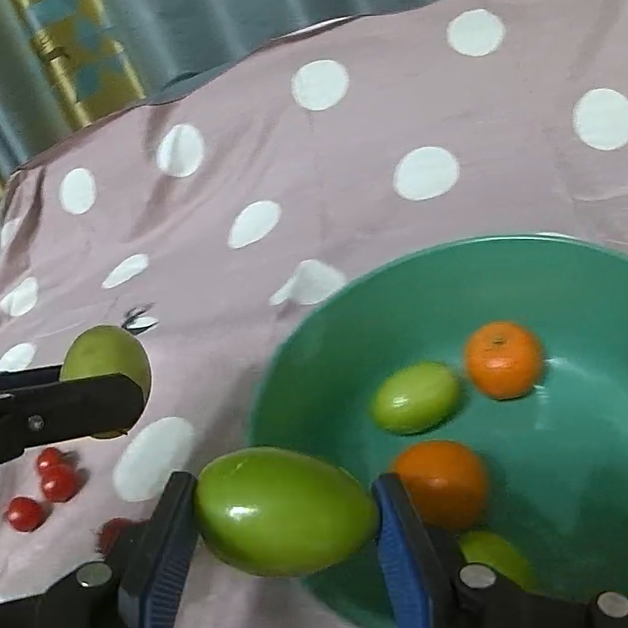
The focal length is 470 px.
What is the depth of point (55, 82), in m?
0.834
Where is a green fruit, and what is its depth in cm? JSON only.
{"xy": [277, 511], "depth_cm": 9.9}
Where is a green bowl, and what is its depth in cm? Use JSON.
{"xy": [627, 466], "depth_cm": 18.1}
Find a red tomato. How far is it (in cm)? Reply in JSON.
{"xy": [24, 511], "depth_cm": 29.9}
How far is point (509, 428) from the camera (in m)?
0.229
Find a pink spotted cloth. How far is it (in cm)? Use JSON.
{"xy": [567, 94], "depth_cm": 35.4}
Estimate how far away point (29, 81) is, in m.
0.850
